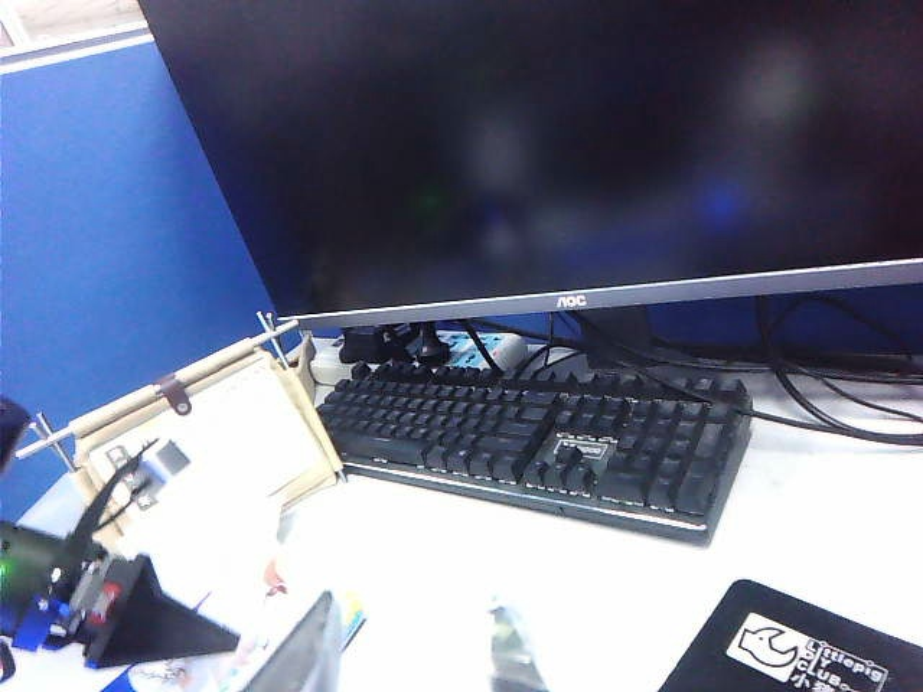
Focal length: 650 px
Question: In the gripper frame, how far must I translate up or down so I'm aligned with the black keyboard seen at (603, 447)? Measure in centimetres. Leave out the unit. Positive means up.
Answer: -25.0

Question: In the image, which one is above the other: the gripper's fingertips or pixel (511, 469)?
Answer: pixel (511, 469)

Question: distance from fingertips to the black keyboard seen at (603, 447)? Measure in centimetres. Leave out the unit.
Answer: 42.6

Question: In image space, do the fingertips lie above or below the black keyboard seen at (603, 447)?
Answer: below

